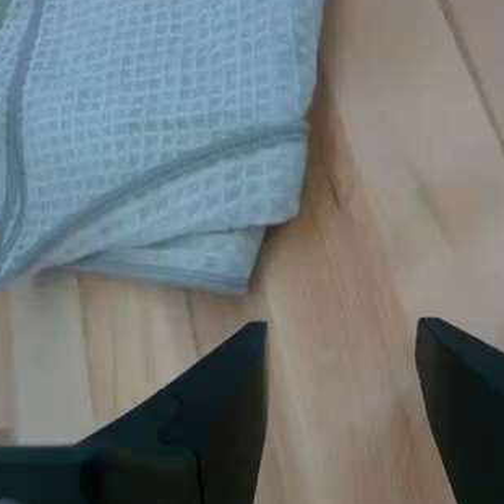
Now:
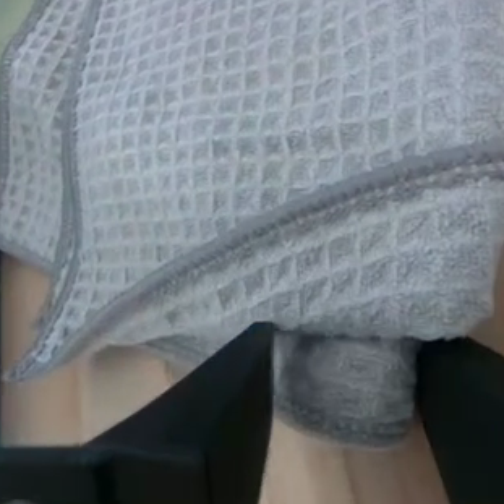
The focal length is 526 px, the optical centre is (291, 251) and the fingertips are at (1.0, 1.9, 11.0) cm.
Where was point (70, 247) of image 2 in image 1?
[17, 203]
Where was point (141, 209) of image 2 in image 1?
[76, 170]
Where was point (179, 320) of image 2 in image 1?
[109, 232]
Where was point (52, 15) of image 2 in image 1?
[2, 35]
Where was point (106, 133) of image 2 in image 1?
[48, 118]
